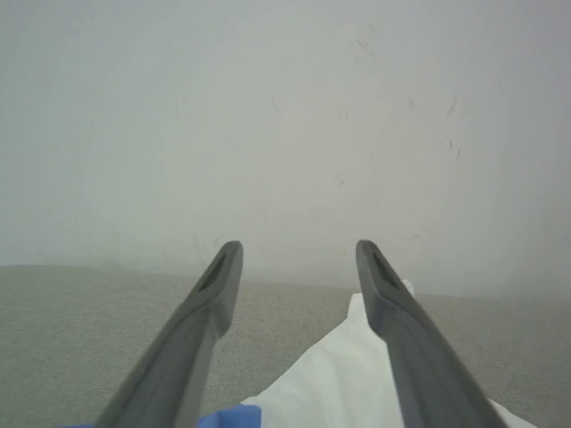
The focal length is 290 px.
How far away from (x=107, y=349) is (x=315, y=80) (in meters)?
0.402

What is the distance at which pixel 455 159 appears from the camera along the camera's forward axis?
45.4cm

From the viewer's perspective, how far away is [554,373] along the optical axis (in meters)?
0.280

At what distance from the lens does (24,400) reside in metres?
0.224

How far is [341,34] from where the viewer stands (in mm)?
390

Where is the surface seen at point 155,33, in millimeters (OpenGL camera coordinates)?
(-178, 247, -402)

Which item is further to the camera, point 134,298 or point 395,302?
point 134,298

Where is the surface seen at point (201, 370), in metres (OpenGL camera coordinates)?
(-0.019, -0.036, -0.069)

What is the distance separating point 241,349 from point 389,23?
44.5cm

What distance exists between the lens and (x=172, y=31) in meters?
0.400

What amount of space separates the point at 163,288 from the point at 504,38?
1.904 feet

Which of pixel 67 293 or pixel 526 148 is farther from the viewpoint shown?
pixel 526 148

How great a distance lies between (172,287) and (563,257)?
711 millimetres

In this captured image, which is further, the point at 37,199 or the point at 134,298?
the point at 37,199

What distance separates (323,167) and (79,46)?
387 millimetres

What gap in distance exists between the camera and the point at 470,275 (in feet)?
1.789

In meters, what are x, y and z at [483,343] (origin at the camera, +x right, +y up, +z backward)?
(0.228, -0.151, -0.318)

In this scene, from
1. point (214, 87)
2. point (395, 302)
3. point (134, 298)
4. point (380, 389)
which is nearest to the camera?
point (395, 302)

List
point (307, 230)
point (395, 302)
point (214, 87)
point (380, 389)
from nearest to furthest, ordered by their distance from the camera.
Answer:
point (395, 302) → point (380, 389) → point (214, 87) → point (307, 230)

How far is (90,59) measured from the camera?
418 mm

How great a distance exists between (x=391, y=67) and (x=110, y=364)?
18.80 inches

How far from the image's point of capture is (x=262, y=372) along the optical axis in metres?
0.262

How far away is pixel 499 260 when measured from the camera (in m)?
0.531
